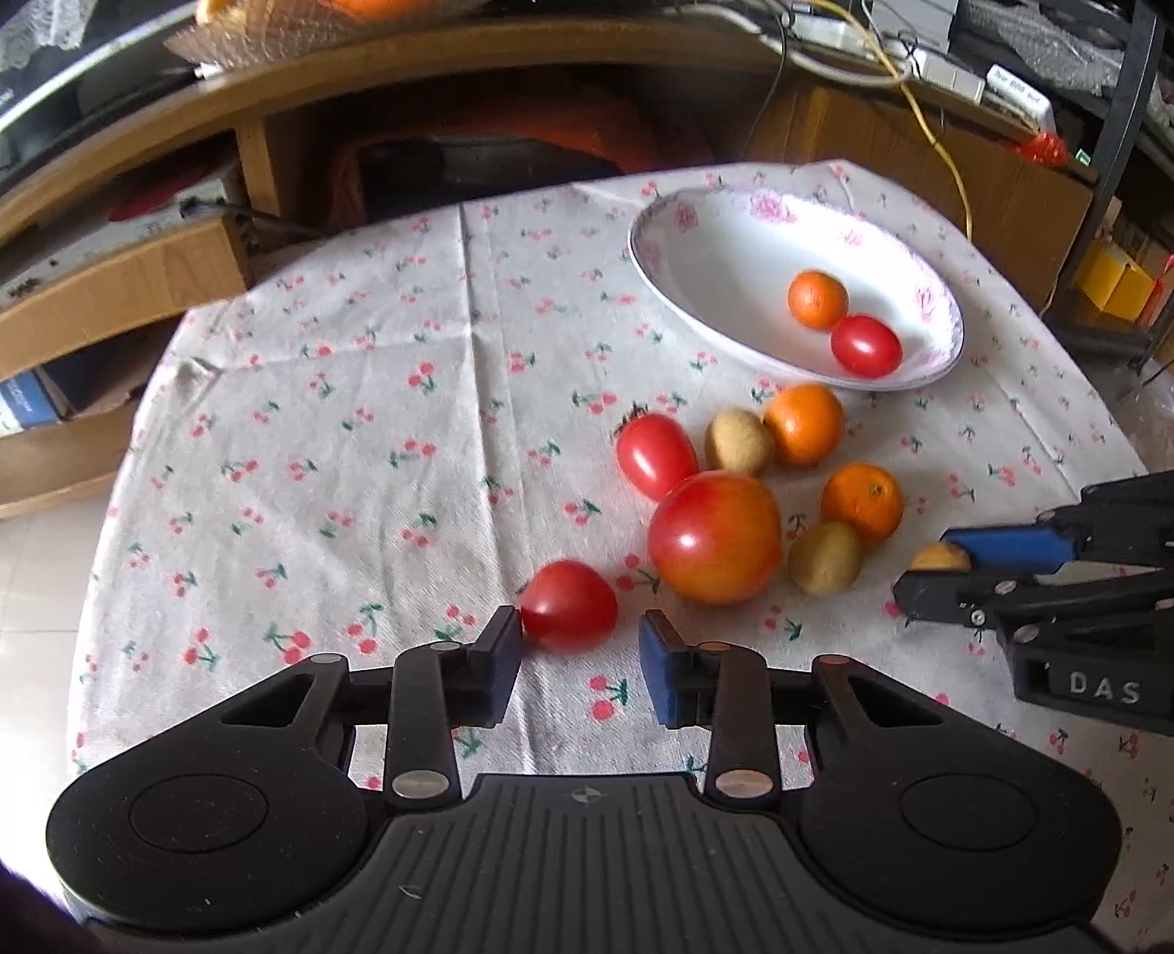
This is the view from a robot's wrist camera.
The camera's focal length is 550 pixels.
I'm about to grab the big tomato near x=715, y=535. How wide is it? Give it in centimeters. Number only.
4.0
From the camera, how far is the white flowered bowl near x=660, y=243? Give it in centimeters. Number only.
25.9
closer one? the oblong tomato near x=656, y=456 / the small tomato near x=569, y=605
small tomato
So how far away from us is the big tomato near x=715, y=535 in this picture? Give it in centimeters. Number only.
14.9
